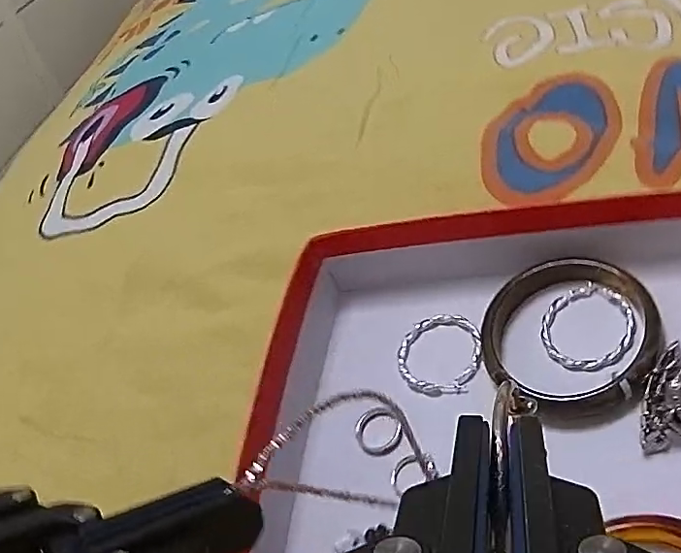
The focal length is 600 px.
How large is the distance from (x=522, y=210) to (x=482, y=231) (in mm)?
21

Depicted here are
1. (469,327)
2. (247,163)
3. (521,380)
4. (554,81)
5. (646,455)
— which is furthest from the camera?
(247,163)

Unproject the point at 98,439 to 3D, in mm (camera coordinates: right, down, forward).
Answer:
(-154, 96, 339)

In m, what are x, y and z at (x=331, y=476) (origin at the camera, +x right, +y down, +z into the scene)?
(-0.007, 0.084, 0.245)

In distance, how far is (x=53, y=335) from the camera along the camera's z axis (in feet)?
1.455

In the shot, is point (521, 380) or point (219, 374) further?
point (219, 374)

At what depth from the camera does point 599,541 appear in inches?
2.92

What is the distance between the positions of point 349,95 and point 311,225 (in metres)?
0.152

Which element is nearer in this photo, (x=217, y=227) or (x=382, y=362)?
(x=382, y=362)

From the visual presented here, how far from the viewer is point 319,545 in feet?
0.740

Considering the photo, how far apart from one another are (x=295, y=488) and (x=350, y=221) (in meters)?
0.157

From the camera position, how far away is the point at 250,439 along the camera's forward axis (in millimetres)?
234

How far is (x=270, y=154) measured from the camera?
0.444m

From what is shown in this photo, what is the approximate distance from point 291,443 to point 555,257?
142mm

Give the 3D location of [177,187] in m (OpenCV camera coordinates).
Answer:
(-0.140, -0.072, 0.488)

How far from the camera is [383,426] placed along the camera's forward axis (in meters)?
0.249

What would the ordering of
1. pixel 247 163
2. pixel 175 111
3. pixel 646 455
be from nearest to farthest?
pixel 646 455
pixel 247 163
pixel 175 111

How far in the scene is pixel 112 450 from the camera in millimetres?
326

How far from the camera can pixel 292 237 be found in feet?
1.179

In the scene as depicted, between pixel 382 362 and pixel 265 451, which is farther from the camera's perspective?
pixel 382 362

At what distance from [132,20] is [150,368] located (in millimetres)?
1219

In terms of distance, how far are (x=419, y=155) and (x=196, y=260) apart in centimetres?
16.3

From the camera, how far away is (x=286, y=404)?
0.256 meters
